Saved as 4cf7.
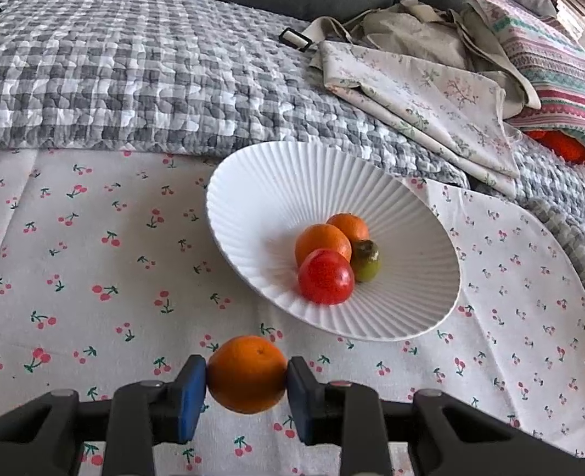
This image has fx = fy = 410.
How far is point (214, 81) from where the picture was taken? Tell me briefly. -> 38.7 cm or so.
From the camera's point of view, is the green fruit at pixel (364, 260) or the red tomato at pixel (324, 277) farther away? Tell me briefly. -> That's the green fruit.
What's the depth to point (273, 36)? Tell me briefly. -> Approximately 60.5 cm.
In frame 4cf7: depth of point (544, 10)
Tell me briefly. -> Roughly 86.6 cm from the viewpoint.
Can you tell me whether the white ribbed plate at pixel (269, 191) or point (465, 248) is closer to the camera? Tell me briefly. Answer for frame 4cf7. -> Closer: the white ribbed plate at pixel (269, 191)
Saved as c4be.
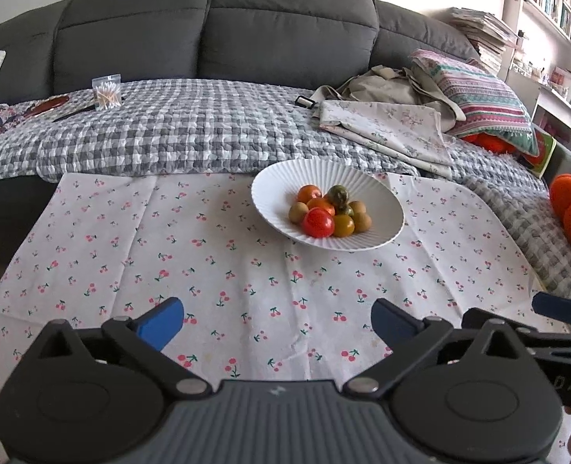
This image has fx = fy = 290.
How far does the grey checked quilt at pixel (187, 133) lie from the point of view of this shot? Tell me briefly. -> Depth: 45.8 cm.
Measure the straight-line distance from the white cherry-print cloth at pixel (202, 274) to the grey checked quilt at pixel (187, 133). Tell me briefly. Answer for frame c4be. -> ~27.0 cm
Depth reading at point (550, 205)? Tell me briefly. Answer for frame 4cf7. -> It's roughly 49.4 cm from the lens.
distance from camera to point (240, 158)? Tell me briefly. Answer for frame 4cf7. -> The camera is 33.4 cm from point (240, 158).
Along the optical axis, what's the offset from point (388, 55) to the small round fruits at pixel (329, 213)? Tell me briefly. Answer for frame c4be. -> Close to -48.5 cm.
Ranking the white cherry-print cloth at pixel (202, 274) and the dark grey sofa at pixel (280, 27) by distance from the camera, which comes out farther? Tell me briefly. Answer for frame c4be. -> The dark grey sofa is the more distant one.
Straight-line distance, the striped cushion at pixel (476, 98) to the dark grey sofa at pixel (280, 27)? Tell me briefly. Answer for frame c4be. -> Roughly 63.0 cm.
